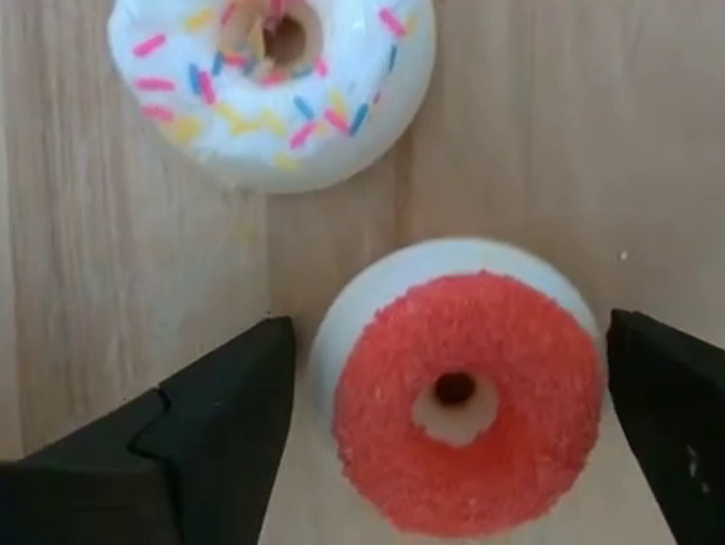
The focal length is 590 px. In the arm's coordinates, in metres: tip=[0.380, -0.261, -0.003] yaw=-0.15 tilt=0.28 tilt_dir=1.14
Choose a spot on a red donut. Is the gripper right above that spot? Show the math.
Red donut: pixel (468, 387)
Going straight down, the gripper lands at: (444, 328)
Offset right in the image ≈ 0.002 m
Offset up in the image ≈ -0.006 m
Image right, in the arm's axes = (cos(yaw), sin(yaw)) = (cos(-0.15), sin(-0.15)) = (0.989, -0.149)
Image up, in the arm's axes = (-sin(yaw), cos(yaw)) = (0.149, 0.989)
Move = offset right × image right + offset up × image up = 0.002 × (0.989, -0.149) + (-0.006) × (0.149, 0.989) = (0.001, -0.006) m
Goal = tip + move = (0.380, -0.261) + (0.001, -0.006) = (0.381, -0.267) m
Length of the move = √(0.001² + (-0.006)²) = 0.006 m
Lined up (within 0.02 m)? 0.006 < 0.02, so yes
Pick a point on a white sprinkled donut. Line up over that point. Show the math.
White sprinkled donut: pixel (275, 36)
Going straight down, the gripper lands at: (444, 328)
Offset right in the image ≈ -0.029 m
Offset up in the image ≈ 0.051 m
Image right, in the arm's axes = (cos(yaw), sin(yaw)) = (cos(-0.15), sin(-0.15)) = (0.989, -0.149)
Image up, in the arm's axes = (-sin(yaw), cos(yaw)) = (0.149, 0.989)
Move = offset right × image right + offset up × image up = -0.029 × (0.989, -0.149) + 0.051 × (0.149, 0.989) = (-0.021, 0.055) m
Goal = tip + move = (0.380, -0.261) + (-0.021, 0.055) = (0.359, -0.206) m
Length of the move = √((-0.021)² + 0.055²) = 0.059 m
Lined up before the move (within 0.02 m)? 0.059 ≥ 0.02, so no
